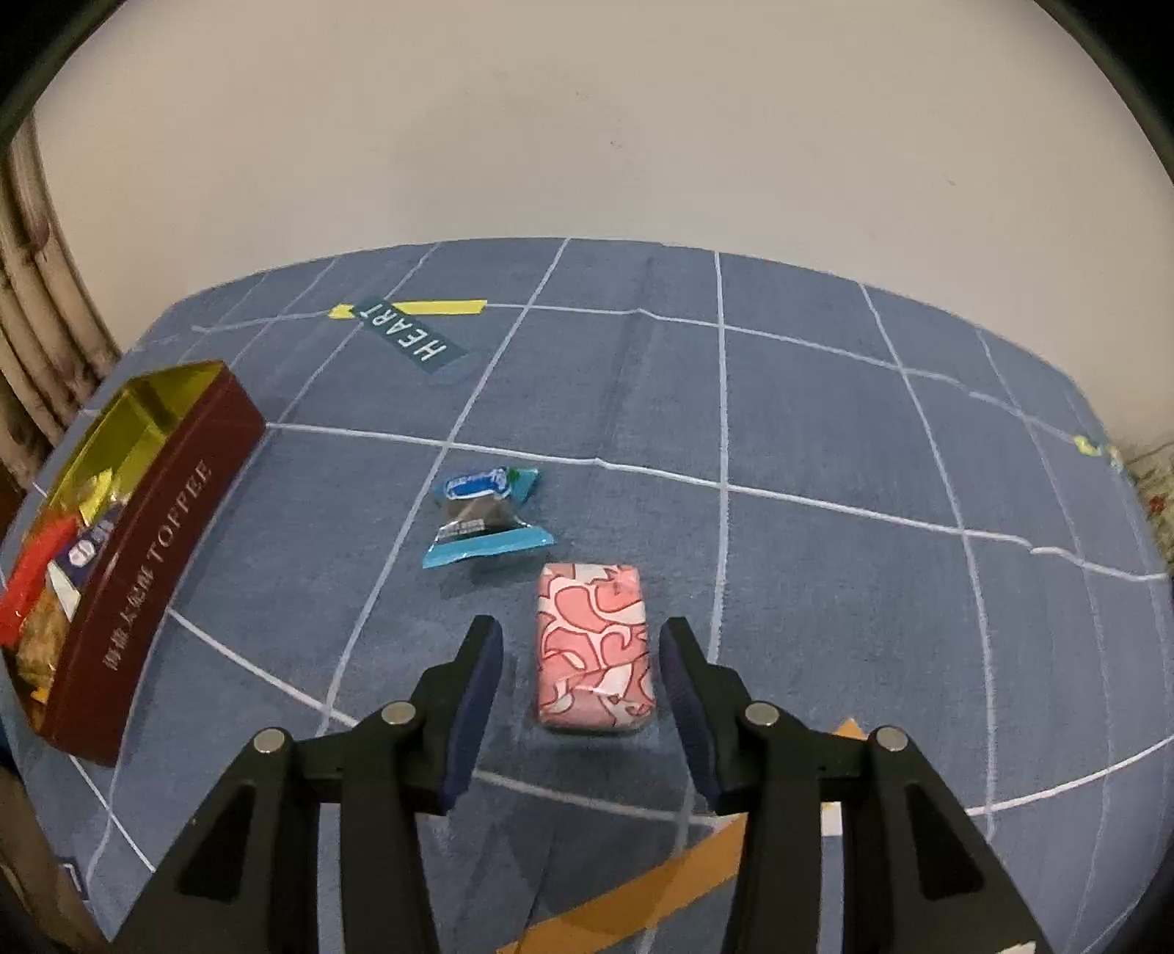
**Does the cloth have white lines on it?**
Yes, white lines cross the cloth.

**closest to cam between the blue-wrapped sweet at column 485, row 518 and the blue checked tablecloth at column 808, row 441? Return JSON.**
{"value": "blue-wrapped sweet"}

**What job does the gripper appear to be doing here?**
Picking up wrapped sweets

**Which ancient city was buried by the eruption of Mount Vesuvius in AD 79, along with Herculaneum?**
Pompeii

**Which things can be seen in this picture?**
Gripper, toffee tin, wrapped items, blue cloth, tape, label

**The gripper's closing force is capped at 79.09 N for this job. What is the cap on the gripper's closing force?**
79.09 N

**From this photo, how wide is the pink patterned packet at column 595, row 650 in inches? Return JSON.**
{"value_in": 1.2}

